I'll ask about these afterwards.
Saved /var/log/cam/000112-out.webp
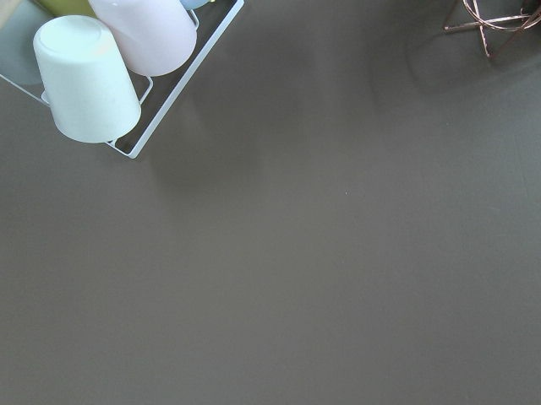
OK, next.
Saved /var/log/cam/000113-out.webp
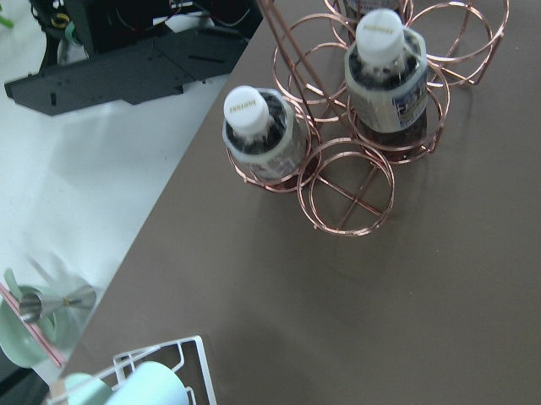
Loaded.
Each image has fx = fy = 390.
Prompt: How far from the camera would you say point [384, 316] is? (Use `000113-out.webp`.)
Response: 42.9 centimeters.

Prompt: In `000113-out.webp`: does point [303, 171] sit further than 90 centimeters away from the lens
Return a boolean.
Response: False

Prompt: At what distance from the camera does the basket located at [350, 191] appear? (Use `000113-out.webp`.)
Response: 45.4 centimeters.

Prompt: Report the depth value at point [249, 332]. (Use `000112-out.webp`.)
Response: 40.7 centimeters.

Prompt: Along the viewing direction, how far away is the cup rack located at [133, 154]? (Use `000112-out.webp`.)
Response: 44.4 centimeters.

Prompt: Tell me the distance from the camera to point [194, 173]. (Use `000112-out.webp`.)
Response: 43.6 centimeters.

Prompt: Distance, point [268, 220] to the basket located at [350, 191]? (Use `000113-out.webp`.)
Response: 10.4 centimeters.

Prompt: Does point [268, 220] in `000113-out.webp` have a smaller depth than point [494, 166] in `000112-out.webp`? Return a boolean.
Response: False

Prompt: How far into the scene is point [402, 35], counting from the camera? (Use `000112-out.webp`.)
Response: 43.8 centimeters.

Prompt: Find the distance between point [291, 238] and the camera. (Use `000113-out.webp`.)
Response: 46.5 centimeters.

